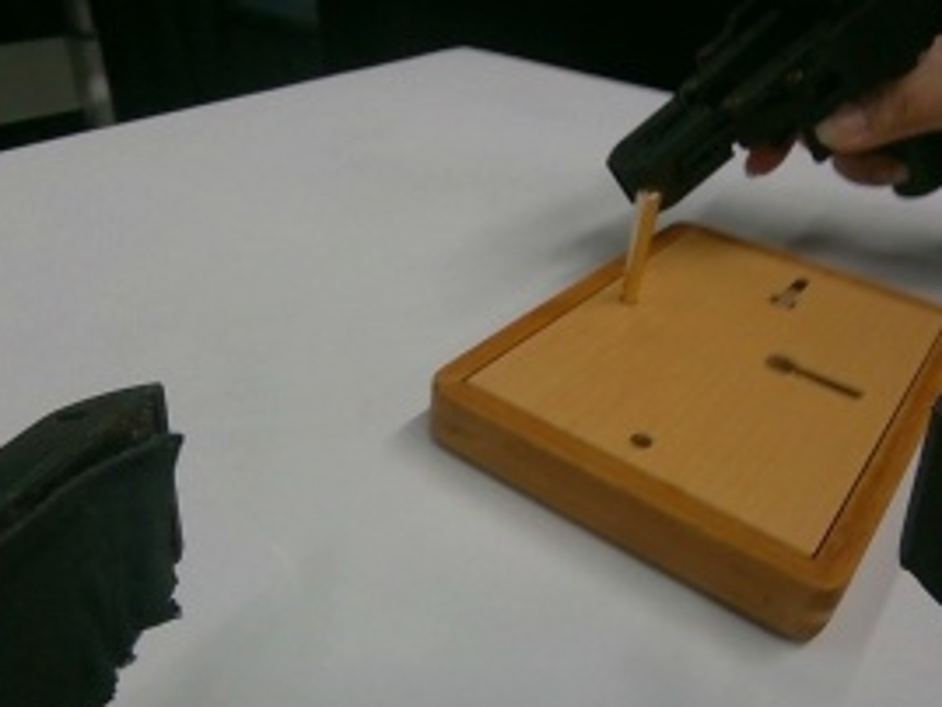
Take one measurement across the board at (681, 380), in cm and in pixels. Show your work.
True size ~ 11.9 cm
Opposite edges: (536, 308), (893, 486)
Apparent size = sqrt((893 - 536)**2 + (486 - 308)**2) = 399 px
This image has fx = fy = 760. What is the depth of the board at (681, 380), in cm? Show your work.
Depth = focal length * true size / apparent size = 760 * 11.9 / 399 = 22.7 cm
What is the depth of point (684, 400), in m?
0.222
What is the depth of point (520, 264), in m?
0.334
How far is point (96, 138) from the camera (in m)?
0.437
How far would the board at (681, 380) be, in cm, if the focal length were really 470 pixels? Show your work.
Depth = focal length * true size / apparent size = 470 * 11.9 / 399 = 14.0 cm
